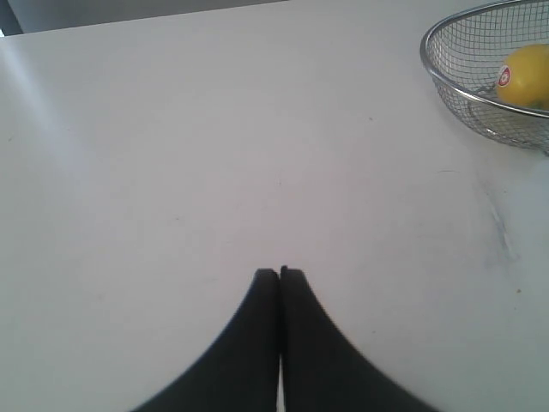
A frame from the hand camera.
**Depth to pixel (476, 269), please.**
The depth at pixel (476, 269) is 27.2 centimetres.

**What's the z-distance of the basket near (446, 81) from the camera?**
In this image, the depth of the basket near (446, 81) is roughly 32.2 centimetres.

**What is the distance between the camera and pixel (413, 370)?**
The z-distance from the camera to pixel (413, 370) is 22.7 centimetres.

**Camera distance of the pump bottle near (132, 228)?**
This image doesn't seem to have a pump bottle in it.

